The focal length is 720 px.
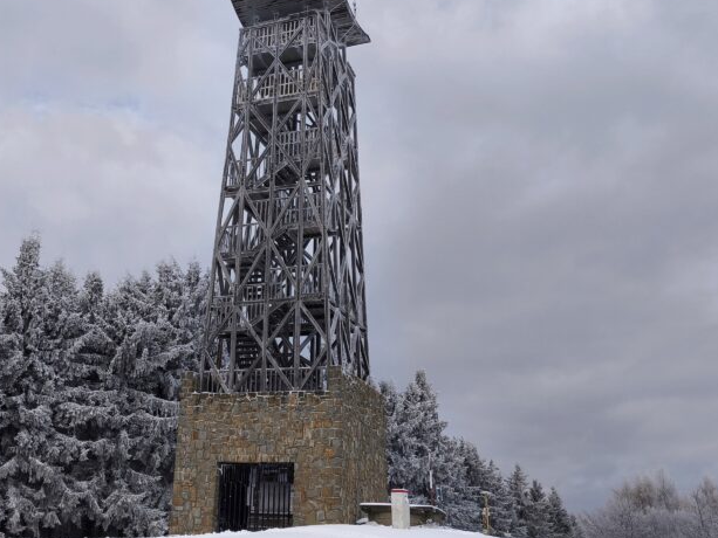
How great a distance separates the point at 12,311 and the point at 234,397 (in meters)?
9.62

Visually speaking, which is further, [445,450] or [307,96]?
[445,450]

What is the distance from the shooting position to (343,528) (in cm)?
1114

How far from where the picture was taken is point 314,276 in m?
20.5

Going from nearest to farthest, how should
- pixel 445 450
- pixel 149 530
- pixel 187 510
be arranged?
pixel 187 510, pixel 149 530, pixel 445 450

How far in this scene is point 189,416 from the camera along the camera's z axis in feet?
60.0

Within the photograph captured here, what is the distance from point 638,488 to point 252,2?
6622 cm

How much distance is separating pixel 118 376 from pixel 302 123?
10726 millimetres

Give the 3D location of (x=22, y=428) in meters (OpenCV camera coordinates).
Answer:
(-10.29, 4.92, 21.30)

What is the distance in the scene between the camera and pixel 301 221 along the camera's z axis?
20474mm

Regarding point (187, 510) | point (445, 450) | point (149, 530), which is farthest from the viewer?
point (445, 450)

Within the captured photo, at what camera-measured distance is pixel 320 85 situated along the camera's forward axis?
862 inches

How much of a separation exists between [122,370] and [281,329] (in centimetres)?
753

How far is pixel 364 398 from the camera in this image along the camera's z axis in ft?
64.8

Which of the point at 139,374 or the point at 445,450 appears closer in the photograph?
the point at 139,374

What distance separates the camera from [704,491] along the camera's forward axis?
6023 cm

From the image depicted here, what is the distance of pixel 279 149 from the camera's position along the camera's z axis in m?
21.8

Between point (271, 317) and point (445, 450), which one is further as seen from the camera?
point (445, 450)

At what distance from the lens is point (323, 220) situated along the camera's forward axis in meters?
20.4

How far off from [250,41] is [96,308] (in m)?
10.7

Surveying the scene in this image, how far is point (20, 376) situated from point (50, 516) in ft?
15.0

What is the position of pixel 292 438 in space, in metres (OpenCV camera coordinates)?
(-1.64, 4.05, 17.51)

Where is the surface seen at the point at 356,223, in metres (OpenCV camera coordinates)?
(-0.11, -1.47, 23.26)
